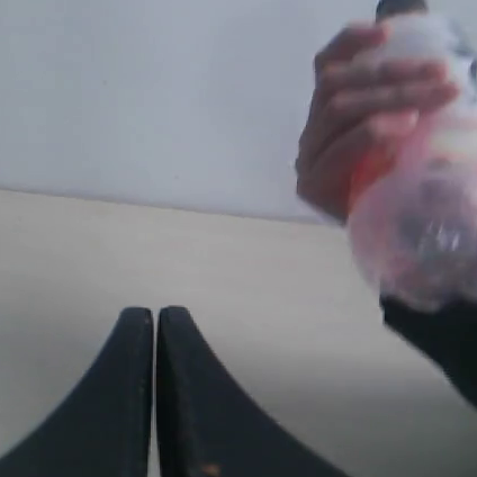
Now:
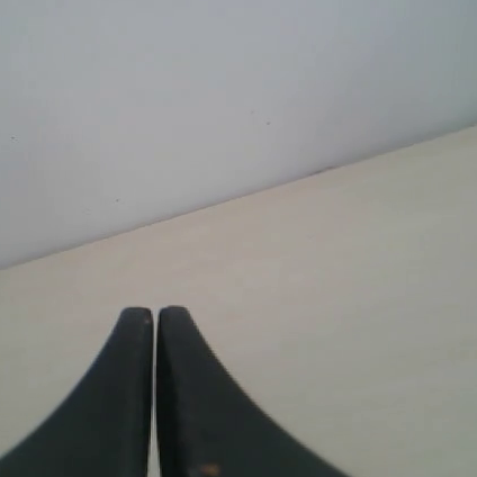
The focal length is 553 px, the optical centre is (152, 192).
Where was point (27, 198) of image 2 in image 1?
[94, 142]
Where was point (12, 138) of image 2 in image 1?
[104, 84]
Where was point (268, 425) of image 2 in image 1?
on the gripper
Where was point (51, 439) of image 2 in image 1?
on the gripper
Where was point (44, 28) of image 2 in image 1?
out of view
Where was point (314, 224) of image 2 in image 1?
[359, 289]
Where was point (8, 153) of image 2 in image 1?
[94, 96]
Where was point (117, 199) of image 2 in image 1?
[178, 177]
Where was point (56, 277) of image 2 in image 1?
[95, 229]
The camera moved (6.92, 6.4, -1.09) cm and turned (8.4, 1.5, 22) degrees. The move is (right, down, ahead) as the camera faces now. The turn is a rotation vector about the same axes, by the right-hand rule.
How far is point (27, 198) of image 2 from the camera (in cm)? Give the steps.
Same point in image 1: (94, 142)
Lens distortion: small
Corrected for the turn = (94, 142) rotated by (-8.4, -1.5, -22) degrees = (80, 249)
Disparity in x = 80 − 27 = 53 px
Pixels from centre = 80 − 152 = -72 px
Depth = (focal length × move right − pixels from centre × move ahead) ÷ disparity = (553 × 6.92 − (-72) × (-1.09)) ÷ 53 = (3826.76 − 78.48) ÷ 53 = 3748.28 ÷ 53 = 70.7 cm
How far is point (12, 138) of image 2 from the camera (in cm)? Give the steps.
Same point in image 1: (104, 84)
Lens distortion: small
Corrected for the turn = (104, 84) rotated by (-8.4, -1.5, -22) degrees = (69, 192)
Disparity in x = 69 − 12 = 57 px
Pixels from centre = 69 − 152 = -83 px
Depth = (focal length × move right − pixels from centre × move ahead) ÷ disparity = (553 × 6.92 − (-83) × (-1.09)) ÷ 57 = (3826.76 − 90.47) ÷ 57 = 3736.29 ÷ 57 = 65.5 cm
